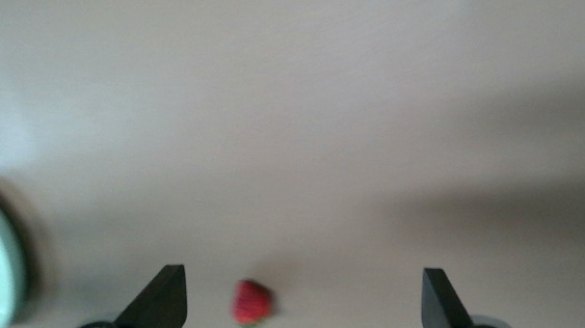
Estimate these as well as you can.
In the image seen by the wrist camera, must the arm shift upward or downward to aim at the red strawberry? Down
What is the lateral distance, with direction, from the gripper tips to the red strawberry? Left by 2.1 inches
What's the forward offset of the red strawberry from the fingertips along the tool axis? 6.3 inches
